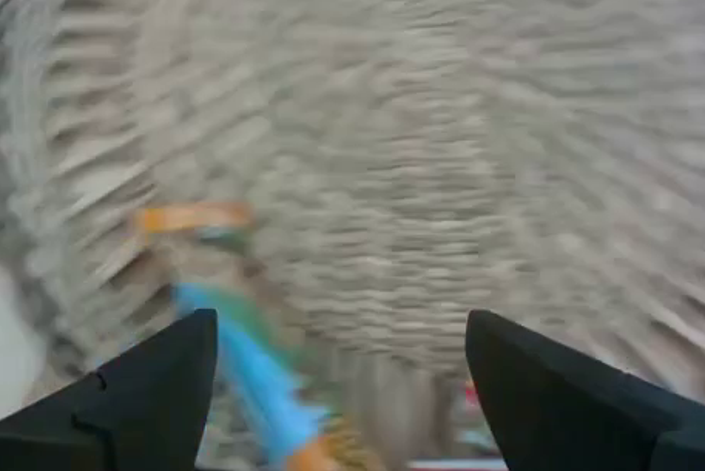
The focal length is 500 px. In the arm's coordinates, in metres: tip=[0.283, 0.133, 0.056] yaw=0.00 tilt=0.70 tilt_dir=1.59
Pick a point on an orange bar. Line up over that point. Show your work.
Orange bar: at (193, 216)
Spot straight below the gripper: (326, 361)
Offset right in the image ≈ -0.050 m
Offset up in the image ≈ 0.055 m
Image right, in the arm's axes = (cos(yaw), sin(yaw)) = (cos(0.00), sin(0.00)) = (1.000, 0.000)
Image up, in the arm's axes = (-sin(yaw), cos(yaw)) = (0.000, 1.000)
Move = offset right * image right + offset up * image up = -0.050 * (1.000, 0.000) + 0.055 * (0.000, 1.000) = (-0.050, 0.055) m
Target = tip + move = (0.283, 0.133) + (-0.050, 0.055) = (0.233, 0.188) m
Length of the move = sqrt((-0.050)^2 + 0.055^2) = 0.074 m
Lined up before the move (within 0.02 m)? 0.074 >= 0.02, so no
